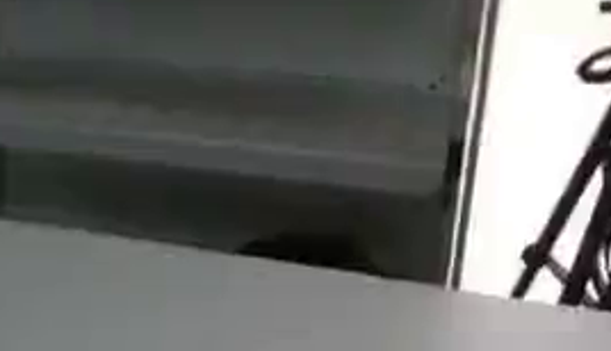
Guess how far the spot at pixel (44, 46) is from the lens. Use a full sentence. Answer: From the look of it, the spot at pixel (44, 46) is 1.4 m from the camera.
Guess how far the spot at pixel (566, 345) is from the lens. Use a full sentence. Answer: From the look of it, the spot at pixel (566, 345) is 0.4 m from the camera.
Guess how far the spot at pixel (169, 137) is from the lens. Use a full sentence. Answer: From the look of it, the spot at pixel (169, 137) is 1.0 m from the camera.
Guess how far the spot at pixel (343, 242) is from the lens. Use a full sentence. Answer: From the look of it, the spot at pixel (343, 242) is 1.3 m from the camera.
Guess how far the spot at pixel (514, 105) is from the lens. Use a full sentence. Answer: From the look of it, the spot at pixel (514, 105) is 1.3 m from the camera.
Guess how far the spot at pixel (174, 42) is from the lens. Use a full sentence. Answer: From the look of it, the spot at pixel (174, 42) is 1.4 m from the camera.
